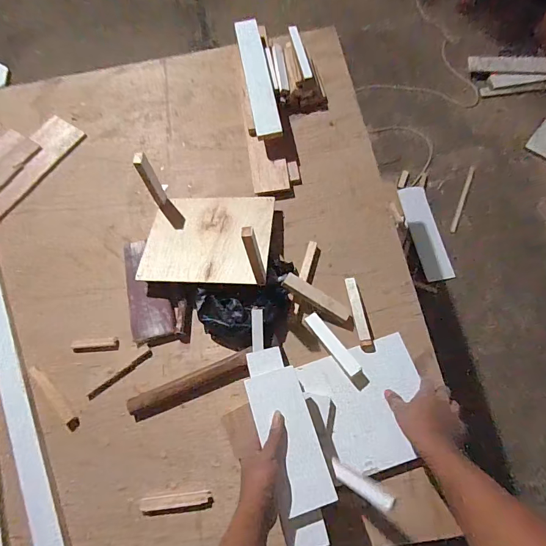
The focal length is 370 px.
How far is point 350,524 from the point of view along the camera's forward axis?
625 mm

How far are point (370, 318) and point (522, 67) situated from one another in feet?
5.173

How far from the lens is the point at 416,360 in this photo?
68.6 cm

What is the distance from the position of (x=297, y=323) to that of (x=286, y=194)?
29.1 cm

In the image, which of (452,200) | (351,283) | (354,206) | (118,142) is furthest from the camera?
(452,200)

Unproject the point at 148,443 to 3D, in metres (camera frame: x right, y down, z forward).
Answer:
(-0.233, 0.317, 0.697)

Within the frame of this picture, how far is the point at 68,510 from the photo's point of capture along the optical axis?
25.88 inches

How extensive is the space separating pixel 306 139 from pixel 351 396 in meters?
0.591

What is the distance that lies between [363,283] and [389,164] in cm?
106.9

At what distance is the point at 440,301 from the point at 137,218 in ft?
3.733

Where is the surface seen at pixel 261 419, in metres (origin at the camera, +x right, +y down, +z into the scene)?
(-0.018, 0.227, 0.580)

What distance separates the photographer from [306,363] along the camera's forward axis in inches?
27.79

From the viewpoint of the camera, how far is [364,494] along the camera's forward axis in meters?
0.544

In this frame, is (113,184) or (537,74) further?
(537,74)

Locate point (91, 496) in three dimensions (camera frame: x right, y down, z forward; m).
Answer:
(-0.325, 0.400, 0.667)

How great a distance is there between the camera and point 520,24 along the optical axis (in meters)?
1.623

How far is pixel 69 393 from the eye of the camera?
0.728 metres

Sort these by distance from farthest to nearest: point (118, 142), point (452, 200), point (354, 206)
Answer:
point (452, 200) > point (118, 142) > point (354, 206)

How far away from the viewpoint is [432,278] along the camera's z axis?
145.7 cm

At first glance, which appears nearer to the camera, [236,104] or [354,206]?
[354,206]

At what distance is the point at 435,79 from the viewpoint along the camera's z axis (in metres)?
1.725

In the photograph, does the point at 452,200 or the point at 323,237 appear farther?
the point at 452,200

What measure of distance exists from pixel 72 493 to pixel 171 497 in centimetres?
17.5
